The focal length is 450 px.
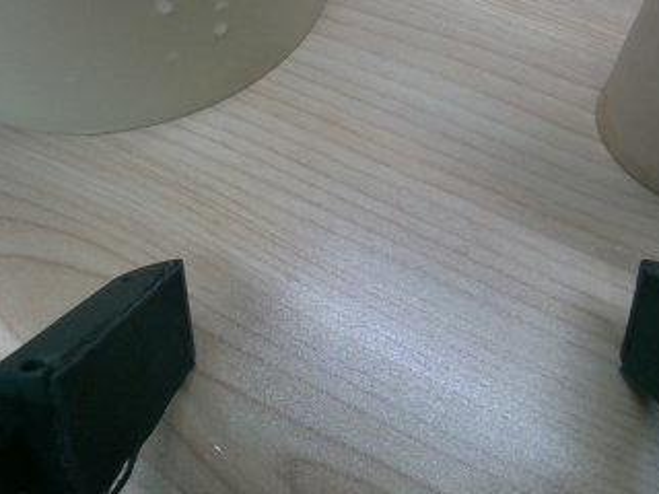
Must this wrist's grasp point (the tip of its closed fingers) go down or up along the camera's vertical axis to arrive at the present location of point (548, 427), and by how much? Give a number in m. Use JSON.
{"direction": "down", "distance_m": 0.031}

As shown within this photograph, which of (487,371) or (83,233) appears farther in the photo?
(83,233)

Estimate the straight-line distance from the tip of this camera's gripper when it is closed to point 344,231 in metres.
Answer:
0.018

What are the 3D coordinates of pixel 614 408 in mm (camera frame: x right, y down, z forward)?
(60, 34, 88)

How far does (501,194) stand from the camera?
11.2 cm

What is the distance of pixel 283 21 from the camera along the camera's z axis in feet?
0.424

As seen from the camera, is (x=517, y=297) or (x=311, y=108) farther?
(x=311, y=108)

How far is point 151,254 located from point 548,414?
98 mm

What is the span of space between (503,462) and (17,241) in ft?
0.411

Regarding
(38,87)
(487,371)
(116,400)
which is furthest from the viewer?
(38,87)

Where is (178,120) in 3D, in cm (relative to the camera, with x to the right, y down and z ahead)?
(-4.3, -3.6, 13.2)

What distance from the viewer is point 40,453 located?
0.057 m

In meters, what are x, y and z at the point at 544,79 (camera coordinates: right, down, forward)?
(0.064, -0.050, 0.128)

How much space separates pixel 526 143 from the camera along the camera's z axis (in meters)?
0.118

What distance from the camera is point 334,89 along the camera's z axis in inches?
5.21

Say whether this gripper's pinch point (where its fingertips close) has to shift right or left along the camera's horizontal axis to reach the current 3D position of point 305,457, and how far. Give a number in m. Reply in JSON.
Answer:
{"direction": "left", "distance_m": 0.023}

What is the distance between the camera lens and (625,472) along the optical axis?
0.083m

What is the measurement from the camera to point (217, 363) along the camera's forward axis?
101 millimetres

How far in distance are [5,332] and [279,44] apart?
102 mm

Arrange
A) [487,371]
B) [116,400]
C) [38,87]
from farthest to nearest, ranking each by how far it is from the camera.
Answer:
1. [38,87]
2. [487,371]
3. [116,400]

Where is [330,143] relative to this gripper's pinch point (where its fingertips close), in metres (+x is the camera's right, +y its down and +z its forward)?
(-0.018, -0.035, 0.013)

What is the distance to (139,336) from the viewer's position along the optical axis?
7.1cm

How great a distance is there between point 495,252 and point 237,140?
75 mm

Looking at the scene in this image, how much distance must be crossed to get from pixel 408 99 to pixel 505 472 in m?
0.098

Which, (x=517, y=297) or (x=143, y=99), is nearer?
(x=517, y=297)

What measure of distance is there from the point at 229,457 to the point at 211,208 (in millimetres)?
59

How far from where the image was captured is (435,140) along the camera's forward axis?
0.398 ft
